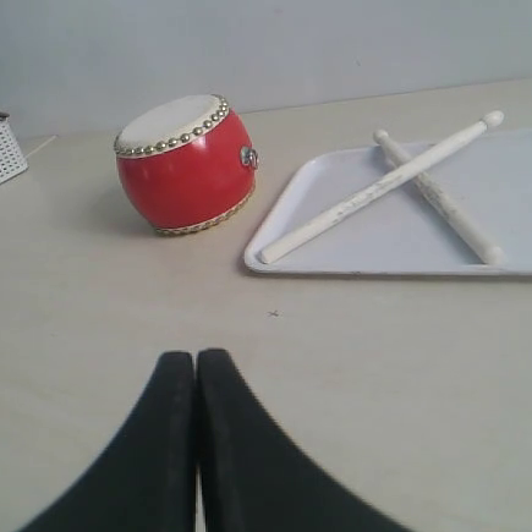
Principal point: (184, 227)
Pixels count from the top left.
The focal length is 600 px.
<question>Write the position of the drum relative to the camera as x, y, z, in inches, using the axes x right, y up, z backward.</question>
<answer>(0.2, 2.7, -22.3)</answer>
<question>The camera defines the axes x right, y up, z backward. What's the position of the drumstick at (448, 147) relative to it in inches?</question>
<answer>(8.7, 2.7, -20.0)</answer>
